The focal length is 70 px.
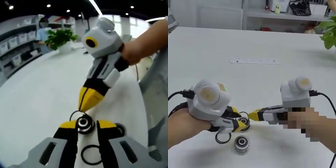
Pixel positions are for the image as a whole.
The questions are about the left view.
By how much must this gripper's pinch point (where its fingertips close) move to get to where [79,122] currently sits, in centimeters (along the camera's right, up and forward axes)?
(-1.6, -1.6, 2.3)

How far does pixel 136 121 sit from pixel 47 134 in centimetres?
21.5

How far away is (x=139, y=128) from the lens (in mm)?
111

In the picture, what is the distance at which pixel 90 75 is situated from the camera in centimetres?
16.6

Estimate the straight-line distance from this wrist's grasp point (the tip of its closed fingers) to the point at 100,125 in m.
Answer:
0.032

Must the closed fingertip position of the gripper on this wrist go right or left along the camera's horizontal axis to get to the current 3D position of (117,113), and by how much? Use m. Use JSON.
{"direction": "right", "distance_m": 0.074}

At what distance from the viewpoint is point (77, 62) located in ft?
1.472

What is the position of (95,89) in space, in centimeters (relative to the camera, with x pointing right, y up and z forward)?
(1.9, -1.0, 12.6)

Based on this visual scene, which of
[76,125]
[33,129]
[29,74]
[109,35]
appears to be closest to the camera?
[76,125]

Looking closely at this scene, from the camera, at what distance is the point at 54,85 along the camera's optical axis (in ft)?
0.939

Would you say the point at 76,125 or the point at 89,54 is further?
the point at 89,54

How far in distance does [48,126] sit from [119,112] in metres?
0.180

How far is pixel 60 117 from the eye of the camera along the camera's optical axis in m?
0.169

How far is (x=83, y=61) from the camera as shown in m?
0.451

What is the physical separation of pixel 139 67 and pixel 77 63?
231.9cm

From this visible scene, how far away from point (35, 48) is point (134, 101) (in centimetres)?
308.8

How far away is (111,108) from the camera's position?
6.82 inches

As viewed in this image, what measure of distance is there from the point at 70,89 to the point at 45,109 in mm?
106

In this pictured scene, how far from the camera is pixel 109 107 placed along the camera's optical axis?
0.176m

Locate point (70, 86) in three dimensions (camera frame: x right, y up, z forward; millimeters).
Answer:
(-50, -8, 268)

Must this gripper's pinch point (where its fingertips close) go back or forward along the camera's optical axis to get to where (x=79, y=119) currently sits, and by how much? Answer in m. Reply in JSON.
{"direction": "forward", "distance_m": 0.028}

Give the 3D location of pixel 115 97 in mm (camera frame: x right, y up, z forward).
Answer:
(92, -38, 198)

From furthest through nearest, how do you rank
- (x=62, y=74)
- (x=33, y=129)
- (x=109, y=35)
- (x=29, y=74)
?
1. (x=29, y=74)
2. (x=62, y=74)
3. (x=33, y=129)
4. (x=109, y=35)

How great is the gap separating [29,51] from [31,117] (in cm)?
259.8

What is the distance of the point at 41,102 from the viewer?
22.0 cm

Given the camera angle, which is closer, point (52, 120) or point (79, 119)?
point (79, 119)

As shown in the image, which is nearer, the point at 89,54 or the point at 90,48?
the point at 90,48
